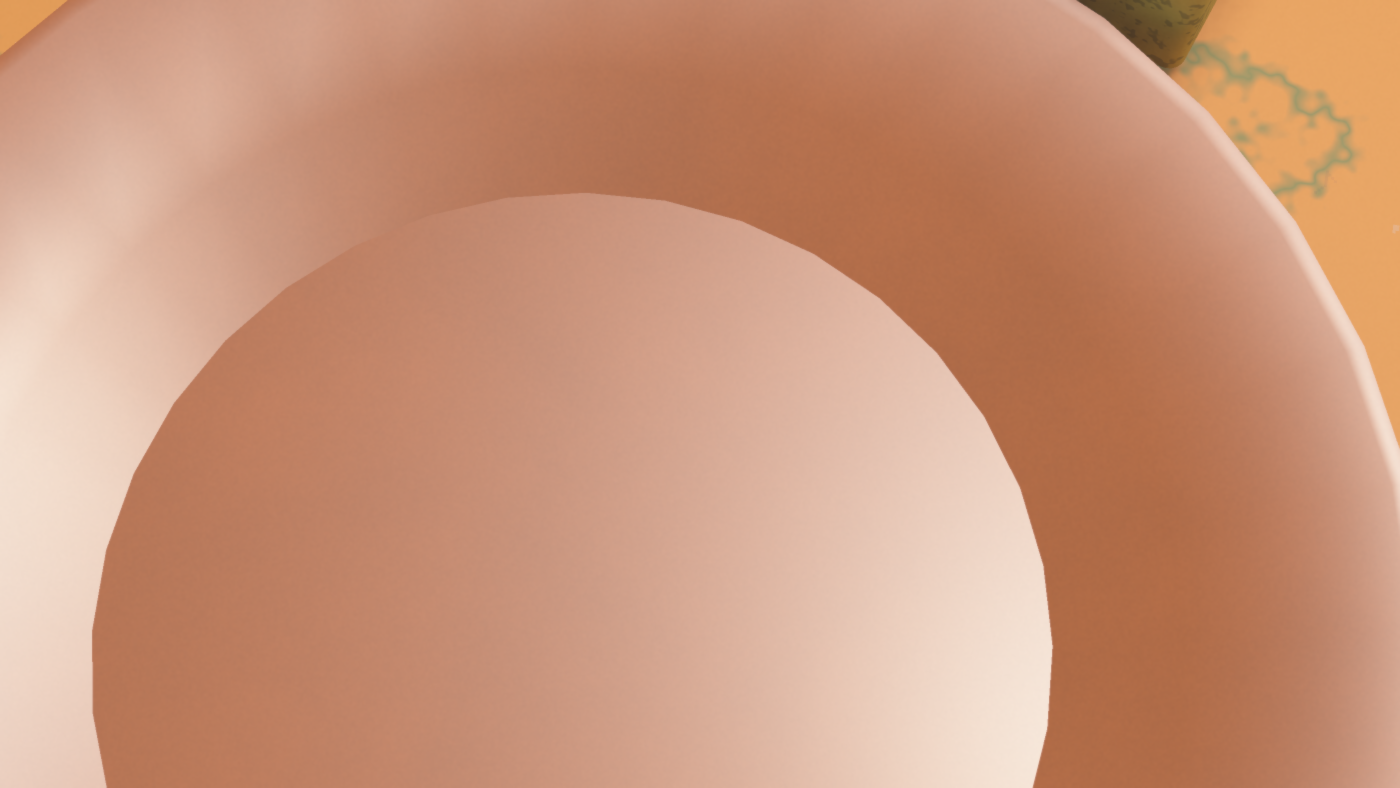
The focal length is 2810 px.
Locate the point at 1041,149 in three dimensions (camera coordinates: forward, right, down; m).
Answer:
(0.437, 0.053, -0.038)

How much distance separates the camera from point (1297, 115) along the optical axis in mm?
455

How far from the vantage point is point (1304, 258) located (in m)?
0.425

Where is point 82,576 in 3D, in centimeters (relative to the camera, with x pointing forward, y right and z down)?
(42.4, -9.3, 2.8)

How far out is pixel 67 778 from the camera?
41.4cm

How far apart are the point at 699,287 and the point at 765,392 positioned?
0.020 meters

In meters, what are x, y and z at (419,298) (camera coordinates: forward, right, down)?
(0.439, -0.044, -0.015)

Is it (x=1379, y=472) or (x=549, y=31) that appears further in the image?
(x=549, y=31)

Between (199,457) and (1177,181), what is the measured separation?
0.156m

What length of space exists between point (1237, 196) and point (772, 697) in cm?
10.4

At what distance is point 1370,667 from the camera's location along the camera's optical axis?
1.336ft

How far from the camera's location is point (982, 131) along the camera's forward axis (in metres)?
0.439

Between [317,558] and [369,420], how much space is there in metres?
0.023

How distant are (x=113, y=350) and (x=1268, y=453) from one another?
17.6cm

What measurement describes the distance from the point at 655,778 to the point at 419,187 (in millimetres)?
101

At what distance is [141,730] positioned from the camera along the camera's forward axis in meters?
0.418

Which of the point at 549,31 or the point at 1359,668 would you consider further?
the point at 549,31

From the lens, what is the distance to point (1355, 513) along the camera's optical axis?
414mm

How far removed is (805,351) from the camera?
1.434 feet

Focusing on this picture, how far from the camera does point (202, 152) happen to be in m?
0.438
